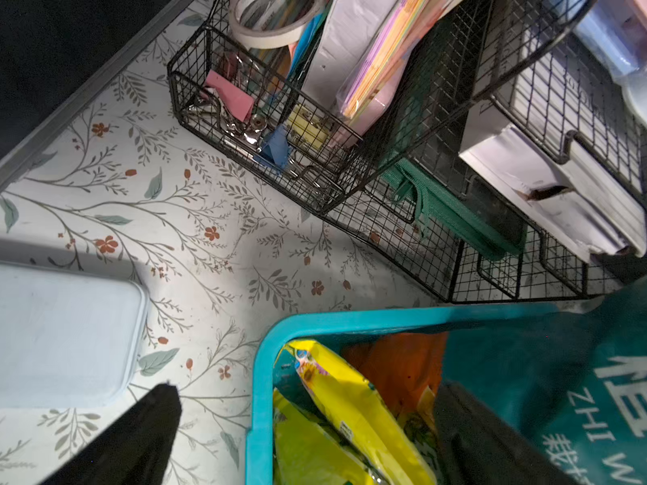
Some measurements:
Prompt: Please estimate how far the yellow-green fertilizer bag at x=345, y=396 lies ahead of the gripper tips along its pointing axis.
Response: 2.2 inches.

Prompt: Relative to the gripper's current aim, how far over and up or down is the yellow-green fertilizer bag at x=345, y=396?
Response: 1.1 inches to the right, 3.1 inches down.

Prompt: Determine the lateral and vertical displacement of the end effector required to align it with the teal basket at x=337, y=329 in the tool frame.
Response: 1.0 inches to the right, 2.1 inches down.

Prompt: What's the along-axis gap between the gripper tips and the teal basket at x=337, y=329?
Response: 3.4 inches.

